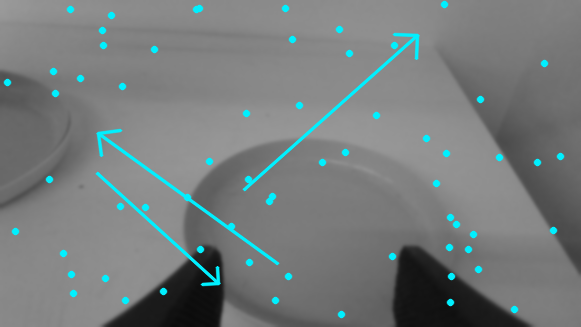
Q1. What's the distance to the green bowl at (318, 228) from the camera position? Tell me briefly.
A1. Roughly 30.7 cm.

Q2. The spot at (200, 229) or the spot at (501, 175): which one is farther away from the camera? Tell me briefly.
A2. Farther: the spot at (501, 175)

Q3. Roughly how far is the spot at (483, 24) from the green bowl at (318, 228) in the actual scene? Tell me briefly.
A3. Close to 44.1 cm.

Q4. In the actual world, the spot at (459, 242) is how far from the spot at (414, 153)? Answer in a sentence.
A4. It's about 11.0 cm.

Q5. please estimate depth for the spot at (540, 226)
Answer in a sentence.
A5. The spot at (540, 226) sits about 32.0 cm away.

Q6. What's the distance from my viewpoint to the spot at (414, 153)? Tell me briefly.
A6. Around 39.0 cm.

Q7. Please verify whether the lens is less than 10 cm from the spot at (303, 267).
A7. No.

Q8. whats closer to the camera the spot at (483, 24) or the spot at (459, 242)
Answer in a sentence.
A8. Pretty sure it's the spot at (459, 242).

